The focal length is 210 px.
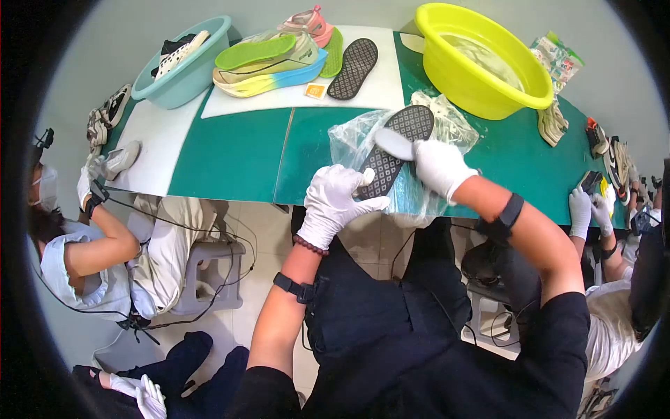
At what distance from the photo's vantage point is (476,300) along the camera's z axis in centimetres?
90.9

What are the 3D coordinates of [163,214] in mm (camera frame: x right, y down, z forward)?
(-625, 25, 499)

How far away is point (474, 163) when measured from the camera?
0.41 m

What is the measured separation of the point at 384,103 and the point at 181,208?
70.9 centimetres

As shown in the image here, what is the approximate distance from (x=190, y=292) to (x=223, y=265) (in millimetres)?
372

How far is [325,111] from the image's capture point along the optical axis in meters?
0.43

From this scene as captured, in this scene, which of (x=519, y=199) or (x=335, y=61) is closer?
(x=519, y=199)

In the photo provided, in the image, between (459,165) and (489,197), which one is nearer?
(489,197)

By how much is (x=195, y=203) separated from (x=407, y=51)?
2.851 ft

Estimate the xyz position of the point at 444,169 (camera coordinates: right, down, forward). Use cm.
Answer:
(14.1, -5.8, 30.2)

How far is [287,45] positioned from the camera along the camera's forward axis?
31.3 cm

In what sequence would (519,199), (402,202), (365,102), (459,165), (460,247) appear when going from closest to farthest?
1. (519,199)
2. (459,165)
3. (402,202)
4. (365,102)
5. (460,247)

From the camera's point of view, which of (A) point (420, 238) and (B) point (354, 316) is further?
(A) point (420, 238)

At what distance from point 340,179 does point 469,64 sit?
1.052ft

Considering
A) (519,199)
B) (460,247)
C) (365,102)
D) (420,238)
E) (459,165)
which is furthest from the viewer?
(460,247)

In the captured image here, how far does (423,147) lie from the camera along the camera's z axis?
33.5 cm

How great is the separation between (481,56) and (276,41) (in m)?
0.55

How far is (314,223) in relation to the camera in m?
0.35

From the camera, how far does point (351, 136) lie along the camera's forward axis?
41.2cm

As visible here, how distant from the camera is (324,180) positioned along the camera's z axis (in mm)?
346

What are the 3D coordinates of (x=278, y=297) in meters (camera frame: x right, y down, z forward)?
(-0.118, 0.145, 0.309)

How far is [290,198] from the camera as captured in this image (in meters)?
0.39

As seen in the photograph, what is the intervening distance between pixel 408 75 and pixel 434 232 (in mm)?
542
